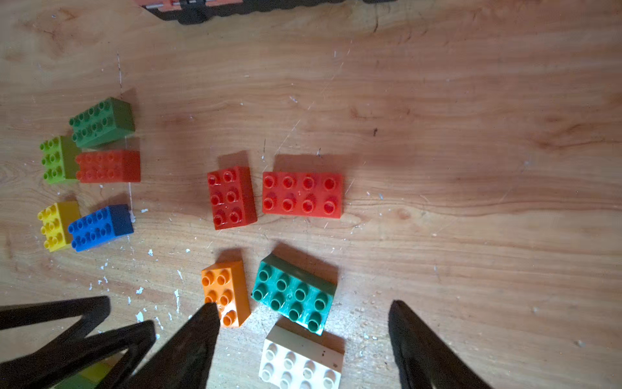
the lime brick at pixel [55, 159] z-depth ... 25.0cm
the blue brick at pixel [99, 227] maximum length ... 7.1cm
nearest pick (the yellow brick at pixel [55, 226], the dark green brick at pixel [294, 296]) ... The dark green brick
